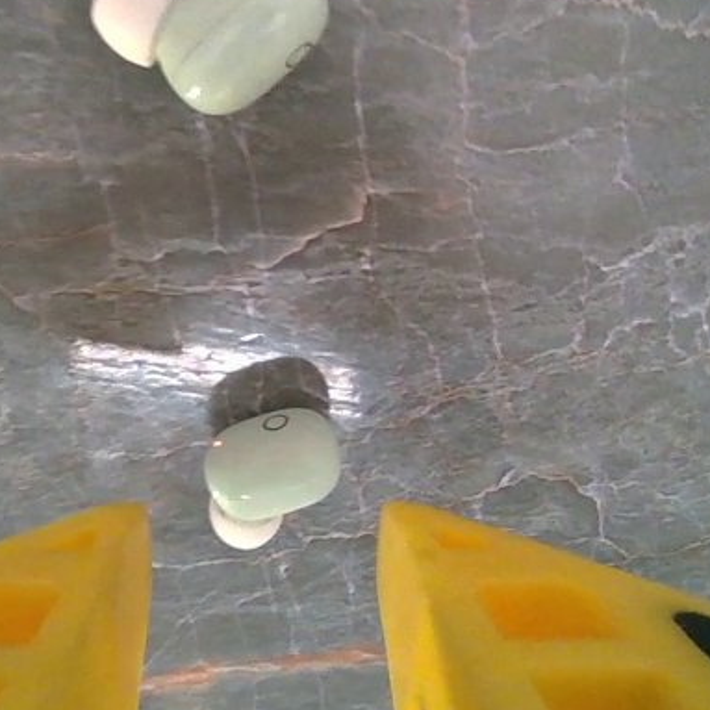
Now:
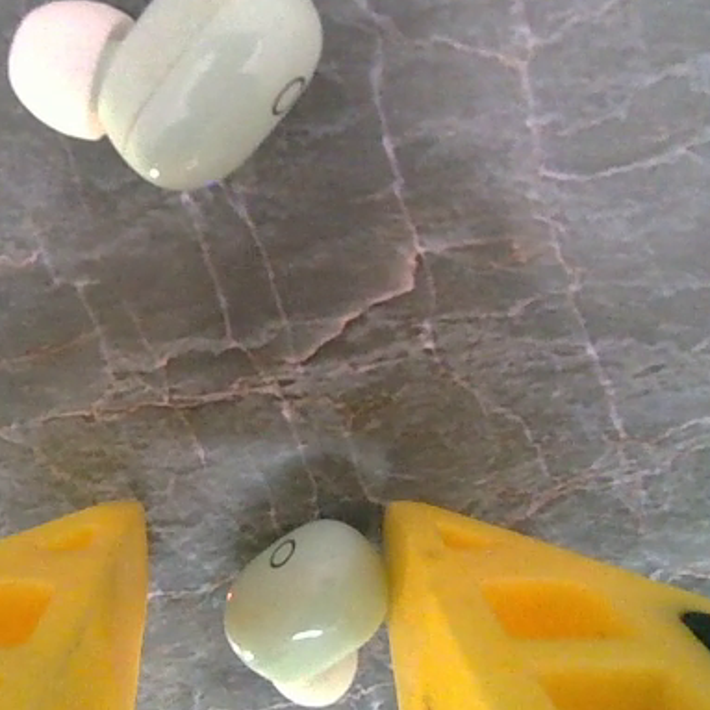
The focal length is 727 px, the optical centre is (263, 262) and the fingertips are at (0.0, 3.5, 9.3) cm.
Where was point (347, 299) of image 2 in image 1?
[311, 222]
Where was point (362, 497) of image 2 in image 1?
[298, 386]
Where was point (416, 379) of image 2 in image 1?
[353, 293]
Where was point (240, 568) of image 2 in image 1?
[195, 437]
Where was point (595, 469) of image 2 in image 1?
[477, 382]
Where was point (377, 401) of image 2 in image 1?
[321, 307]
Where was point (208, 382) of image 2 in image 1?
[193, 276]
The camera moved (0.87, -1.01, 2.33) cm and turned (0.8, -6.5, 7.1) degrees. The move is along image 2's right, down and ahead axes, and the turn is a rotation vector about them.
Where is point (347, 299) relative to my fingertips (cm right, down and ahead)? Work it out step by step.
In image 1: (311, 222)
Lens distortion: small
Corrected for the turn = (311, 222) rotated by (-0.8, 6.5, -7.1) degrees = (390, 221)
Parallax in y = 221 - 299 = -78 px
Pixels from centre = 221 - 262 = -41 px
Depth = (focal length * move down - pixels from centre * move ahead) / parallax = (727 * (-1.01) - (-41) * 2.33) / (-78) = (-734.27 - (-95.53)) / (-78) = -638.74 / (-78) = 8.2 cm
Right of the camera = (x - centre x) * depth / focal length = (347 - 263) * 8.2 / 727 = 0.9 cm
Down from the camera = (y - centre y) * depth / focal length = (299 - 262) * 8.2 / 727 = 0.4 cm
From the fingertips = (right, down, depth) - fingertips = (0.9, 0.4, 8.2) - (0.0, 3.5, 9.3) = (0.9, -3.1, -1.1) cm
Between the fingers? no
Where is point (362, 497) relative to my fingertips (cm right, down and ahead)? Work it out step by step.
In image 1: (298, 386)
Lens distortion: small
Corrected for the turn = (298, 386) rotated by (-0.8, 6.5, -7.1) degrees = (397, 388)
Parallax in y = 388 - 497 = -109 px
Pixels from centre = 388 - 262 = 126 px
Depth = (focal length * move down - pixels from centre * move ahead) / parallax = (727 * (-1.01) - 126 * 2.33) / (-109) = (-734.27 - 293.58) / (-109) = -1027.85 / (-109) = 9.4 cm
Right of the camera = (x - centre x) * depth / focal length = (362 - 263) * 9.4 / 727 = 1.3 cm
Down from the camera = (y - centre y) * depth / focal length = (497 - 262) * 9.4 / 727 = 3.0 cm
From the fingertips = (right, down, depth) - fingertips = (1.3, 3.0, 9.4) - (0.0, 3.5, 9.3) = (1.3, -0.5, 0.1) cm
Between the fingers? yes
